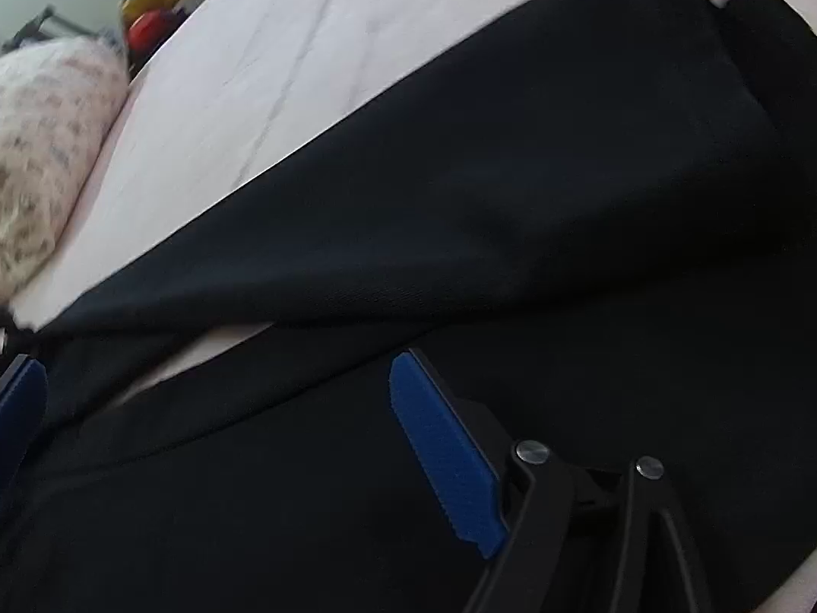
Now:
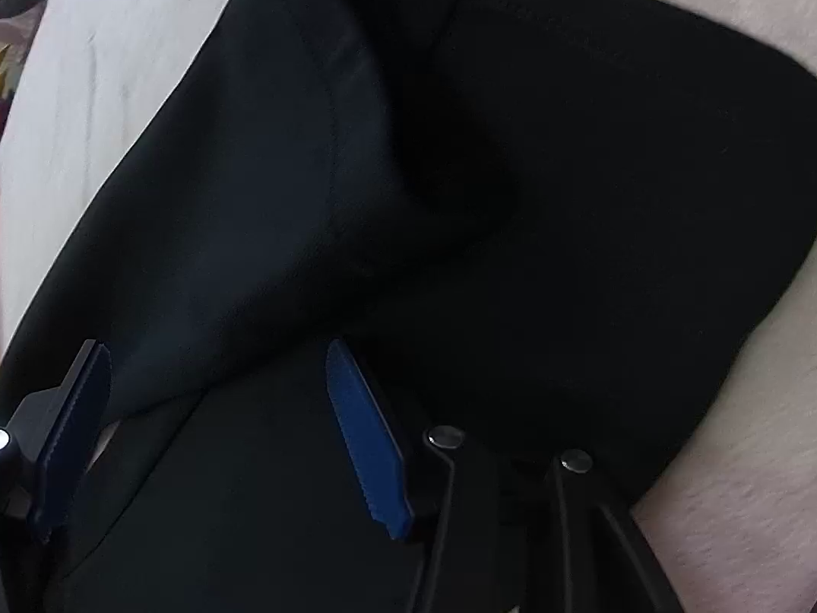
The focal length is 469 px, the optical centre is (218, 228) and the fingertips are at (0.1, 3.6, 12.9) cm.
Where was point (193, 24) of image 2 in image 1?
out of view
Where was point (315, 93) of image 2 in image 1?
[664, 74]
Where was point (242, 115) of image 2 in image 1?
[570, 69]
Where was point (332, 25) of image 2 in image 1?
[696, 16]
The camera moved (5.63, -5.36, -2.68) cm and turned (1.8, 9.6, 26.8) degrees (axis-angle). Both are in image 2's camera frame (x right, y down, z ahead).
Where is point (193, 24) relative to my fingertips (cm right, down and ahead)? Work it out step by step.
In image 1: out of view, so can't triangulate
Estimated depth ≈ 24.6 cm
Right of the camera ≈ -1.4 cm
Down from the camera ≈ -11.5 cm
From the fingertips = (right, down, depth) - fingertips = (-1.4, -11.5, 24.6) - (0.1, 3.6, 12.9) = (-1.5, -15.1, 11.7) cm
Is that point where the fingertips would close? no
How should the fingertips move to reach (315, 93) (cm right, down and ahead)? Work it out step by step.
In image 1: (664, 74)
Lens distortion: too large to triangulate
Estimated depth ≈ 12.6 cm
Right of the camera ≈ 2.7 cm
Down from the camera ≈ -3.8 cm
From the fingertips = (right, down, depth) - fingertips = (2.7, -3.8, 12.6) - (0.1, 3.6, 12.9) = (2.6, -7.4, -0.3) cm
Is that point where the fingertips would close? no
